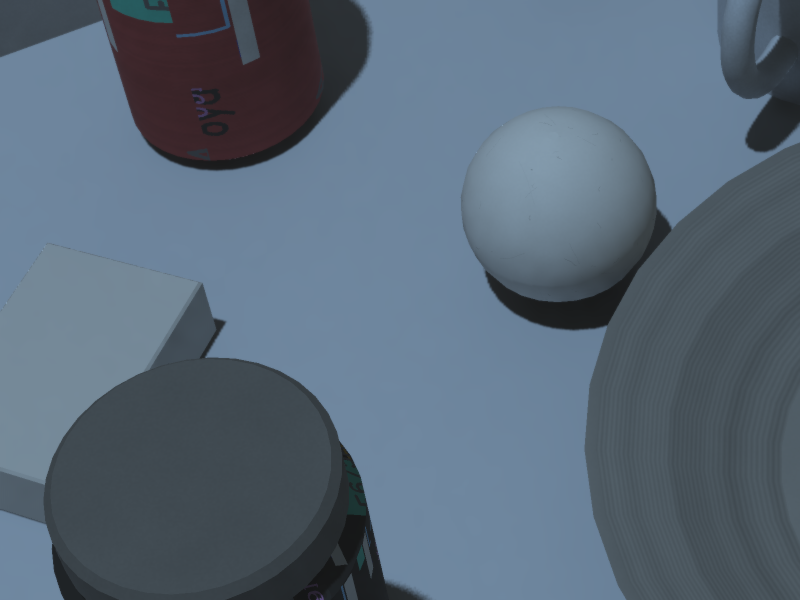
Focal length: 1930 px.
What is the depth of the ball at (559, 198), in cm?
55.4
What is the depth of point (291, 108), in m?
0.619
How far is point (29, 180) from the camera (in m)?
0.635
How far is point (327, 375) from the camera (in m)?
0.568
